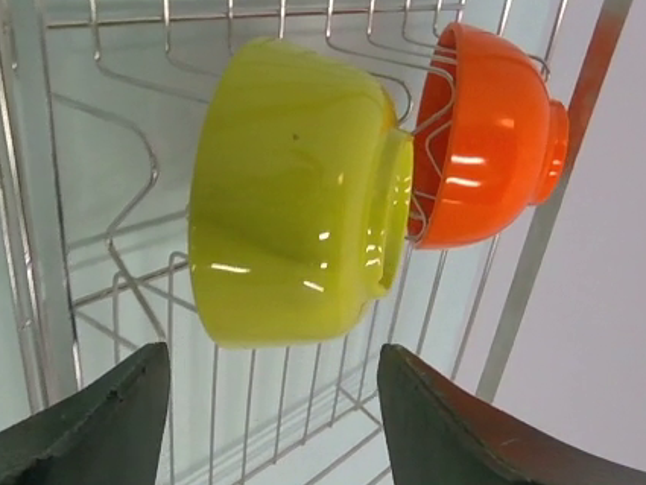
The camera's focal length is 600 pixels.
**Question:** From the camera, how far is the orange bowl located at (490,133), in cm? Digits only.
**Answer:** 26

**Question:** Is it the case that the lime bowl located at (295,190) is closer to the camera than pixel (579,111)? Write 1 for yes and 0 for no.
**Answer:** 1

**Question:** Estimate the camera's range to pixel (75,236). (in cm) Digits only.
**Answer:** 25

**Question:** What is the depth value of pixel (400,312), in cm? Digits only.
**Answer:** 52

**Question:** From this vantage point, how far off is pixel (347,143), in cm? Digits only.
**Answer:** 17

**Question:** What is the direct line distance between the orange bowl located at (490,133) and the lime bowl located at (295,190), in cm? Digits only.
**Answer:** 13

